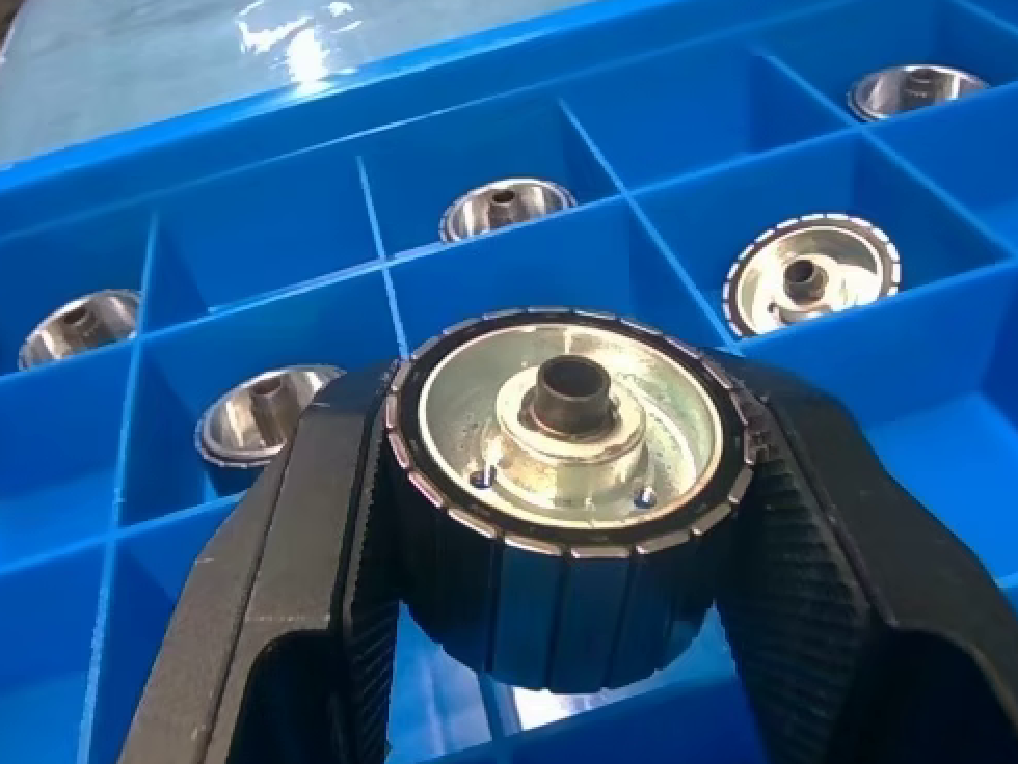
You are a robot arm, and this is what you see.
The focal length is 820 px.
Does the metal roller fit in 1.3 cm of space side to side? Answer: no
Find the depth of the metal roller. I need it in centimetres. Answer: Around 7.5 cm.
